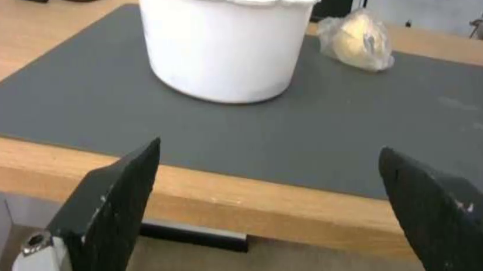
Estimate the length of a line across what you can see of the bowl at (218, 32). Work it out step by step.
Physical size ≈ 18.2 cm
Endpoints: (143, 26), (302, 39)
Size in the image = √((302 − 143)² + (39 − 26)²) = 160 px
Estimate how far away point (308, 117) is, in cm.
33.5
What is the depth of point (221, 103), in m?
0.331
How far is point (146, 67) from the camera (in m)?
0.371
